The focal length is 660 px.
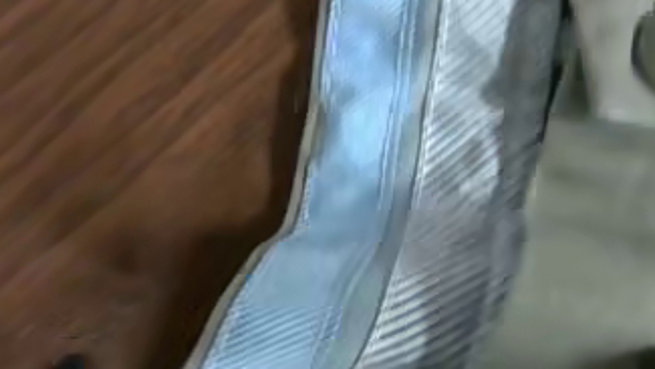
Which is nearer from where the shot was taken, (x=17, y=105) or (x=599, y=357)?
(x=599, y=357)

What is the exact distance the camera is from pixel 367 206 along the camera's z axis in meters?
0.105

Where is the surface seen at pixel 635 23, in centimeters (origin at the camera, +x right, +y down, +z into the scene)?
(4.8, -2.5, 9.6)

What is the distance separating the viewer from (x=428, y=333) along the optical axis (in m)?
0.103

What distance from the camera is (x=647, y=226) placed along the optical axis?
98mm

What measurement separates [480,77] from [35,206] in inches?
3.24

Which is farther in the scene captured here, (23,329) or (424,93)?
(23,329)

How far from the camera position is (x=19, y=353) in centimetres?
12.5

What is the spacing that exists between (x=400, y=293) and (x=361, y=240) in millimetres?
10

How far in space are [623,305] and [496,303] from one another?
0.74 inches

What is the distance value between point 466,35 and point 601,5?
21 mm

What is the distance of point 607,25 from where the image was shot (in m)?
0.097

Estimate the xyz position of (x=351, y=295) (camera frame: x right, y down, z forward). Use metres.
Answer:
(0.004, 0.017, 0.103)

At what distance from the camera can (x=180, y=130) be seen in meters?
0.121

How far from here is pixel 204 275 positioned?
123 mm

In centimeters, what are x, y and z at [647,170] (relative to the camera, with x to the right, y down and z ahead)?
(5.0, -0.2, 9.9)

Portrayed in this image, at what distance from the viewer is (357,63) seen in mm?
105

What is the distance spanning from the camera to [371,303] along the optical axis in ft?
0.338

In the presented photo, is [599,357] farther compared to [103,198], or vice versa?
[103,198]
